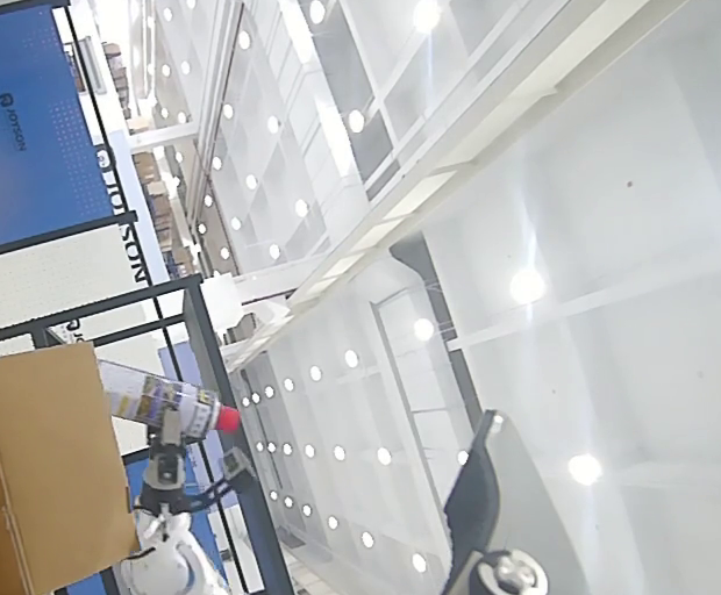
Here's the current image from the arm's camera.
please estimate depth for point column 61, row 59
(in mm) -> I'd estimate 3335 millimeters.
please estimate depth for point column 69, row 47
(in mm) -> I'd estimate 3421 millimeters.
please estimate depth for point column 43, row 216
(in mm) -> I'd estimate 3114 millimeters.
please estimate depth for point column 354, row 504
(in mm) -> I'd estimate 6756 millimeters.
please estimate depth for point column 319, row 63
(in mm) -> I'd estimate 5784 millimeters.
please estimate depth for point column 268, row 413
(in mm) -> I'd estimate 6930 millimeters.
